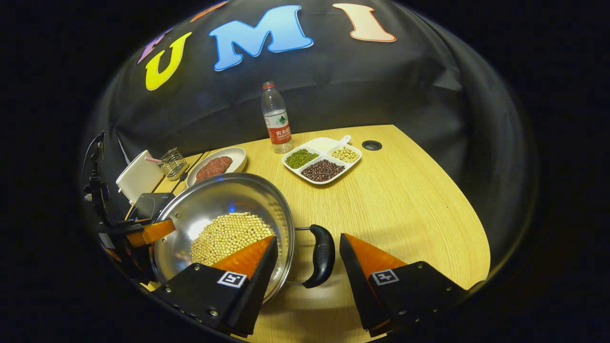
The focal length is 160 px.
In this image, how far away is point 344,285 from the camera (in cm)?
13.8

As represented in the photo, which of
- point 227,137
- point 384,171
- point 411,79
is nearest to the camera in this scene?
point 384,171

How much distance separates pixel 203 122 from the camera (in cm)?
46.8

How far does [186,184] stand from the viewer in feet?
1.090

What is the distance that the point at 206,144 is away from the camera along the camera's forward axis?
0.539m

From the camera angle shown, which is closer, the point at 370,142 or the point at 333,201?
the point at 333,201

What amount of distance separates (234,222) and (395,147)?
42.4 cm

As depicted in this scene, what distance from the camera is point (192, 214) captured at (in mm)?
222

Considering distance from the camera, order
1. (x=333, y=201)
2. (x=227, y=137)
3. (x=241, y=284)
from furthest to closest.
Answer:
(x=227, y=137), (x=333, y=201), (x=241, y=284)

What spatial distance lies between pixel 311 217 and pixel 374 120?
44.5 cm

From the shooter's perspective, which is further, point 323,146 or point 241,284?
point 323,146

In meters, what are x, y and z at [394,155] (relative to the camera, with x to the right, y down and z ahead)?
(0.219, -0.056, 0.332)

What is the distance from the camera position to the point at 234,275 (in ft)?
0.210

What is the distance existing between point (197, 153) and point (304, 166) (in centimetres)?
55.5

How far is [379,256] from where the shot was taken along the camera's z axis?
0.091 meters

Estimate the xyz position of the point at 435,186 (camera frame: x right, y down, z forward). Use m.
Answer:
(0.266, 0.026, 0.229)

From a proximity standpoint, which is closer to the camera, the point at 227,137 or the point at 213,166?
the point at 213,166

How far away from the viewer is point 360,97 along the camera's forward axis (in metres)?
0.421

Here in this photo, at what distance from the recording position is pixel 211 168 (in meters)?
0.384

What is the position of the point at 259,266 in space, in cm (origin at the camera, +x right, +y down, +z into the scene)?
(-3.3, 7.2, 8.6)

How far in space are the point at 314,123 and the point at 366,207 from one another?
38.0 centimetres

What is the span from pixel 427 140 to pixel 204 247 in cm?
78.3

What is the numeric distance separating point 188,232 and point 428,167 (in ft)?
1.744
